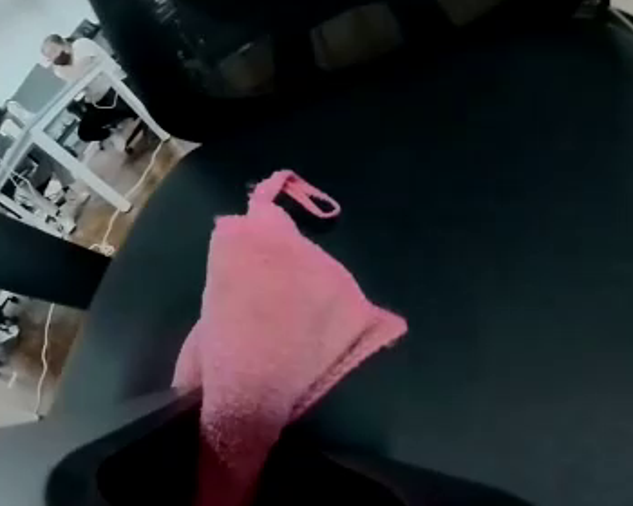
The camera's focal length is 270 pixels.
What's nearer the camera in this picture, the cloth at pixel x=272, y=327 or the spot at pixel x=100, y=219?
The cloth at pixel x=272, y=327
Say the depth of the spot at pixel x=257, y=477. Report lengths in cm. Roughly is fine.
8 centimetres
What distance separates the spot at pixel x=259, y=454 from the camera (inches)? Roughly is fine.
3 inches
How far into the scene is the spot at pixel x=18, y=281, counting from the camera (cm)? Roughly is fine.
13 centimetres
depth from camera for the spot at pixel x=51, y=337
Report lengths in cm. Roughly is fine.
100 centimetres
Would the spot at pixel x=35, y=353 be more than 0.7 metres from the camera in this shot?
Yes
